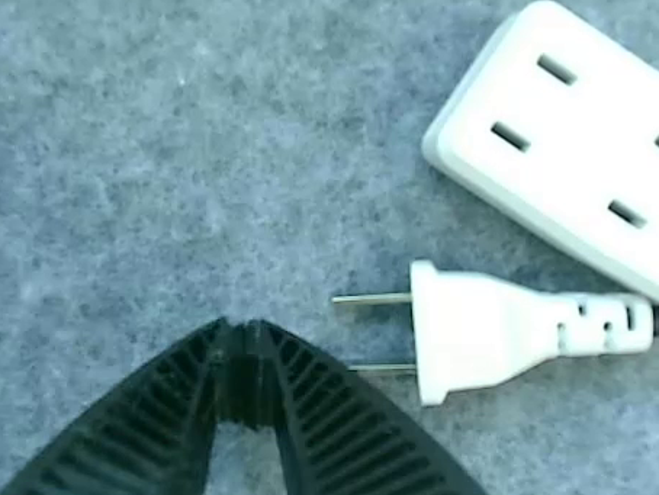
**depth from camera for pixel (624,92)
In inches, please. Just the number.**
4.0

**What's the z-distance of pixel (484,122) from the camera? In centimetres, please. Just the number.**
10.1

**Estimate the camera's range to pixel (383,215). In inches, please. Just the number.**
4.7

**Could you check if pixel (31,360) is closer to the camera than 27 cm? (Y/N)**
Y.

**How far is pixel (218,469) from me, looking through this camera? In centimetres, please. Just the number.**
12.4

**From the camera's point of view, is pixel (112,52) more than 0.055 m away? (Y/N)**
Y.

